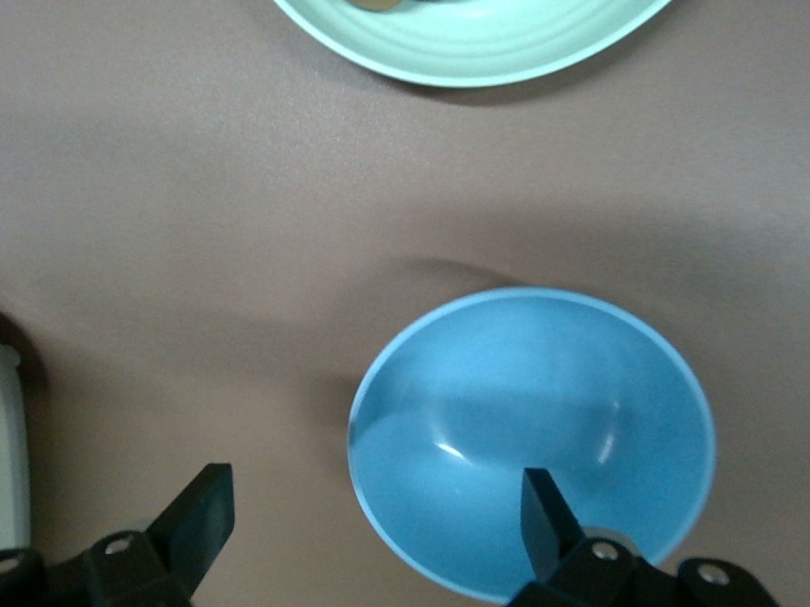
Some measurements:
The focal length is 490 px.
gripper lateral delta to the blue bowl @ x=504, y=382 (centimeters; count right as positive):
5.5
Wrist-cam up/down from the gripper axis toward the blue bowl @ x=504, y=382:
up
the blue bowl @ x=504, y=382 forward distance from tips along the approach axis (centimeters):
6.6
